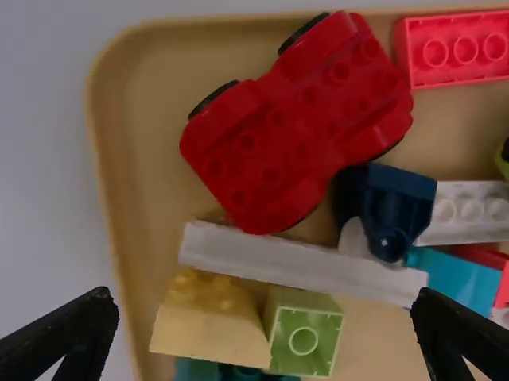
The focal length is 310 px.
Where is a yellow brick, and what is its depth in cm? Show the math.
Pixel: (211, 321)
Endpoints: (159, 308), (260, 323)
Apparent size = sqrt((260 - 159)^2 + (323 - 308)^2) = 102 px
True size ≈ 4.0 cm
Distance from the camera = focal length * true size / apparent size = 310 * 4.0 / 102 = 12.2 cm
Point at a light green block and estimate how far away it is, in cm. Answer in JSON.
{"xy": [304, 332], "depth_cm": 13.7}
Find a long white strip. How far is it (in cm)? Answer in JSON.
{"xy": [297, 265], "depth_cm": 13.0}
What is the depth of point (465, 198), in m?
0.16
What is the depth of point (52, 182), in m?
0.14
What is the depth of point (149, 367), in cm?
14.6
